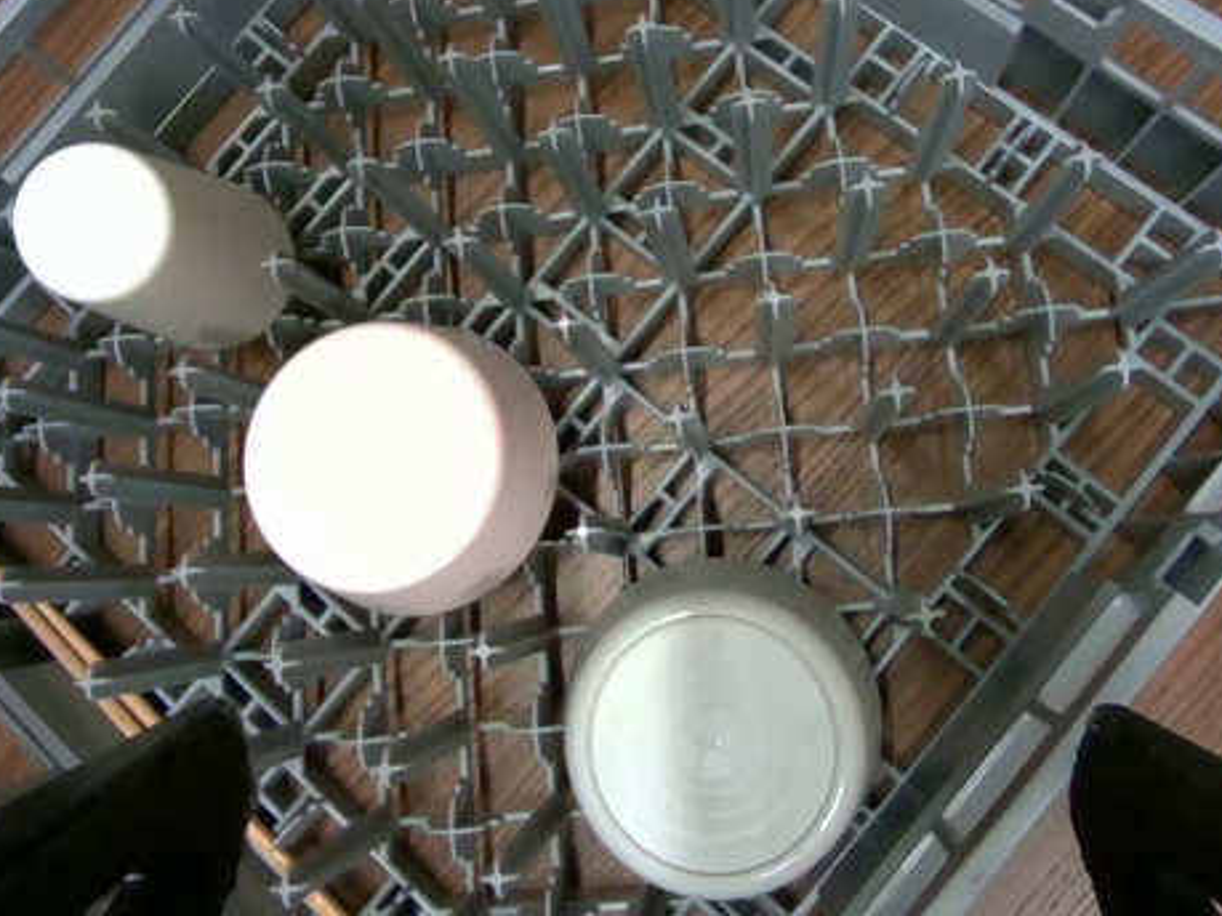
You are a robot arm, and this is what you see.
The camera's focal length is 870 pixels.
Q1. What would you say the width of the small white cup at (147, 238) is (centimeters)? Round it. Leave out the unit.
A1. 6

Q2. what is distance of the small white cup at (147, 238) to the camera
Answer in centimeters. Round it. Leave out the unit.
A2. 30

